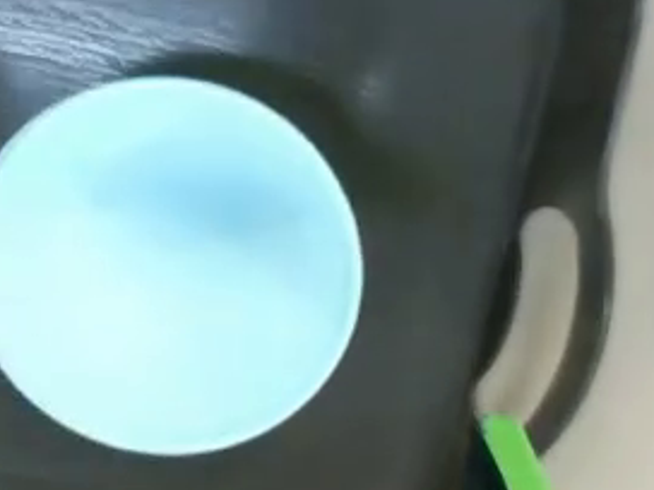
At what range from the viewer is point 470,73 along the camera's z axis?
0.936 ft

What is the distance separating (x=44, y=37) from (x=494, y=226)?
0.545 ft

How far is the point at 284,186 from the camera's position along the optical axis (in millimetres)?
238

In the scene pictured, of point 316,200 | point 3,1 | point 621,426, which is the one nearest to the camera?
point 316,200

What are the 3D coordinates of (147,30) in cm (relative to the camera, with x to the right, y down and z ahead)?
(-5.7, -6.9, 27.1)

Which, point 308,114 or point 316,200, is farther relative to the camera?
point 308,114

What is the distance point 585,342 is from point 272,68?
13.6 cm

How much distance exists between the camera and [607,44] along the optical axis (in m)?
0.27

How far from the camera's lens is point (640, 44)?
0.29 m

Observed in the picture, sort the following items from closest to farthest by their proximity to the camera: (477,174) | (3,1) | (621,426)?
(3,1), (477,174), (621,426)

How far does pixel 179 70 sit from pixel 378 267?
96 mm

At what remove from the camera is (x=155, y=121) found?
23.5cm

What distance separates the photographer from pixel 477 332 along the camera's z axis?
1.030 feet

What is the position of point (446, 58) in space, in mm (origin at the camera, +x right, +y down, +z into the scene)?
(40, -61, 284)

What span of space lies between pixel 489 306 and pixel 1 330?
0.17 m

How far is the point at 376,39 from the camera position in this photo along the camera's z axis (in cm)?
28.0

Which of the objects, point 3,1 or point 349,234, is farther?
point 3,1

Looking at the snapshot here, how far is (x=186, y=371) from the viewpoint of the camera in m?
0.26

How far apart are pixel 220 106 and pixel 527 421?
153 mm

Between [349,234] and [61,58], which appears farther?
[61,58]

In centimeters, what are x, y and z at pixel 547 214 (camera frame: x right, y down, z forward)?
(7.6, -1.0, 29.6)

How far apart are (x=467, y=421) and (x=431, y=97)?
0.12 meters

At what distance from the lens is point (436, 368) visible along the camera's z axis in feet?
1.04
